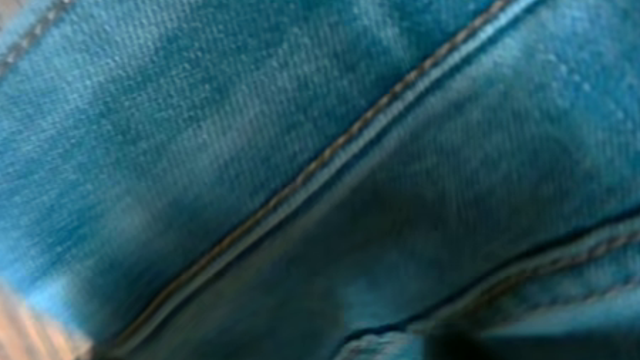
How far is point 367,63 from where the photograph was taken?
8.4cm

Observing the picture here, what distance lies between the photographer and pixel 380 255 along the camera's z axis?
10.1 centimetres

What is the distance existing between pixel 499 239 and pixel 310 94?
0.05m

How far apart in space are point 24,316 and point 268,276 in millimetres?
70

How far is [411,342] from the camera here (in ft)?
0.36

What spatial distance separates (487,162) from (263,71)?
0.151 feet

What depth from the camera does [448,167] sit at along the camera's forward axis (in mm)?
91

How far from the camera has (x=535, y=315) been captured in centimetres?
10.0

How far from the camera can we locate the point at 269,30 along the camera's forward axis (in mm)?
83

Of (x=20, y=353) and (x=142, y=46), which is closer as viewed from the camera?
(x=142, y=46)

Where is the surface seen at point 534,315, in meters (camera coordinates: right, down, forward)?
(0.045, 0.029, 0.101)

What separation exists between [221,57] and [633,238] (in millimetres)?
88

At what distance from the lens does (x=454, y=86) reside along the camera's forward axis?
0.275 ft

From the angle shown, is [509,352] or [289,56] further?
[509,352]

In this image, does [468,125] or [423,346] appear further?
[423,346]

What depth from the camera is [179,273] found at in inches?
4.23

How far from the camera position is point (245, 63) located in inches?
3.40

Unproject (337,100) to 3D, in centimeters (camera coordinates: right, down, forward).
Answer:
(0.3, -1.5, 8.8)

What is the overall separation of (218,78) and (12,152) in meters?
0.05

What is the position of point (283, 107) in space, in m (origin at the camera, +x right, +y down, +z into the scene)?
(-0.007, -0.014, 0.089)

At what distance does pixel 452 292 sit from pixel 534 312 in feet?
0.06
